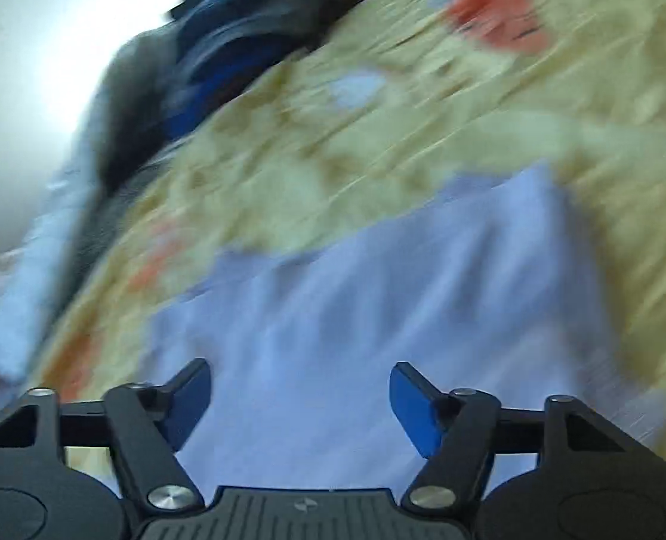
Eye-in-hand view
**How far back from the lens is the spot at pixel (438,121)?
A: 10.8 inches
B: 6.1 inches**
A: 10.8 inches

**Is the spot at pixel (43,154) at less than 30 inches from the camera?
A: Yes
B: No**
B: No

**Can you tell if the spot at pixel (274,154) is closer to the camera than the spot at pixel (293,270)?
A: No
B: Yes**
A: No

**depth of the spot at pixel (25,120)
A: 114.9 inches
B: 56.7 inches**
B: 56.7 inches

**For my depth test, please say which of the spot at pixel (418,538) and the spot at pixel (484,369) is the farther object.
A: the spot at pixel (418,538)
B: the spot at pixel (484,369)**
B: the spot at pixel (484,369)

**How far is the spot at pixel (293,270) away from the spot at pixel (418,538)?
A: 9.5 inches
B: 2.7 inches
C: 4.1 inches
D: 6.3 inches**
A: 9.5 inches

